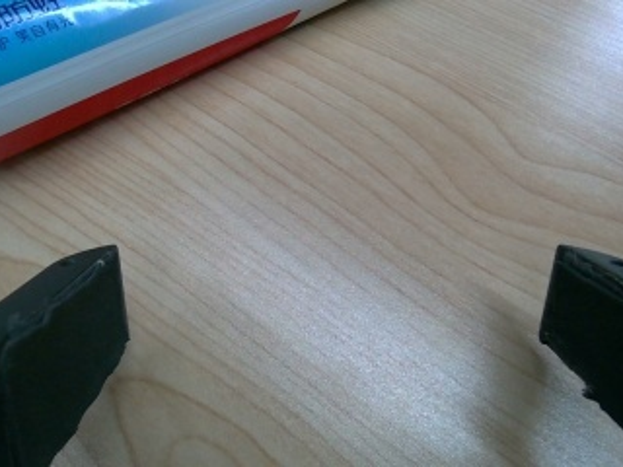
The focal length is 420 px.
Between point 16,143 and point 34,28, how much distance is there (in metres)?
0.031

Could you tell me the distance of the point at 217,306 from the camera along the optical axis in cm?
10.5

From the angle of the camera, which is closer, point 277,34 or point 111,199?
point 111,199

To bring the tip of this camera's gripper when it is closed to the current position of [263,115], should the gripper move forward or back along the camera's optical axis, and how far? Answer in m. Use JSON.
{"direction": "forward", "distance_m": 0.023}

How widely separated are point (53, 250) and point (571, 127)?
0.158 metres

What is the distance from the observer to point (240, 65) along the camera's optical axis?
0.480 ft

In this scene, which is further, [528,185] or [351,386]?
[528,185]

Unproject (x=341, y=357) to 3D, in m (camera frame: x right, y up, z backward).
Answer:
(0.007, -0.029, -0.100)

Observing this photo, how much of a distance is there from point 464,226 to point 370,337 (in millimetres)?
42

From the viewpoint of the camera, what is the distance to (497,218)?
11.9cm

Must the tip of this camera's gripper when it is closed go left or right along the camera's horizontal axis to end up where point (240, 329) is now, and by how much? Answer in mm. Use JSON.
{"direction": "left", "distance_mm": 22}

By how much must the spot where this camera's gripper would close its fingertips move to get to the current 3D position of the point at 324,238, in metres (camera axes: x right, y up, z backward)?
(-0.001, 0.007, -0.002)

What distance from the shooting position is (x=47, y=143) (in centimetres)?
12.8

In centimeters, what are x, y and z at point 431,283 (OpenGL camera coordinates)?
(3.1, -1.3, -11.0)

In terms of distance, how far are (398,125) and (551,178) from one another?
47 mm

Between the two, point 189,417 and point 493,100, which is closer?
point 189,417

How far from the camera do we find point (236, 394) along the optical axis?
95 millimetres

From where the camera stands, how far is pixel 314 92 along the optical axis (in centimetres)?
14.1

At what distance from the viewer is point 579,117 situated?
13.8 cm

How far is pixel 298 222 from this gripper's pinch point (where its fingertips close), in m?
0.015

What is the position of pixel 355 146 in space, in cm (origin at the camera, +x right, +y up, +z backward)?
(1.3, 2.7, -13.0)

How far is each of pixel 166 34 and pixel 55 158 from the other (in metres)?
0.051

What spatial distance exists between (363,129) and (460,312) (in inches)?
2.46

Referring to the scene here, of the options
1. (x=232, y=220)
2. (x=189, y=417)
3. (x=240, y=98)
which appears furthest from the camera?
(x=240, y=98)

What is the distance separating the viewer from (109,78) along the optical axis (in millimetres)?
117

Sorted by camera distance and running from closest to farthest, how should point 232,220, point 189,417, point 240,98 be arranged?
point 189,417, point 232,220, point 240,98

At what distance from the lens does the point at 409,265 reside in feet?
0.367
